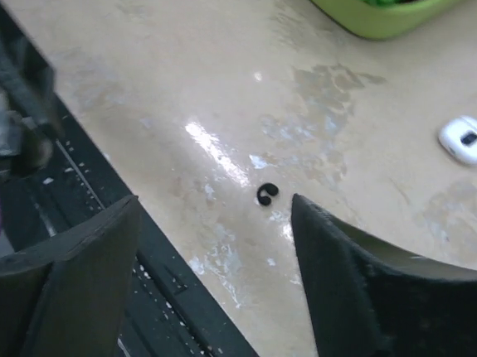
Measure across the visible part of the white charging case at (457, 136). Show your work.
Physical span ≈ 4.8 cm
Edges: (457, 118), (457, 159)
Span in the image = 159 - 118 = 41 px
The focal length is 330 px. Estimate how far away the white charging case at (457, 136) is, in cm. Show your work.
Distance = focal length × physical span / span in the image = 330 × 4.8 / 41 = 38.6 cm
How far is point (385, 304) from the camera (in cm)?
6.6
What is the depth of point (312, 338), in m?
0.322
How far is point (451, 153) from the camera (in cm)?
36.7
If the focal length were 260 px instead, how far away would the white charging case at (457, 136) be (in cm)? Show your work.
Distance = focal length × physical span / span in the image = 260 × 4.8 / 41 = 30.4 cm
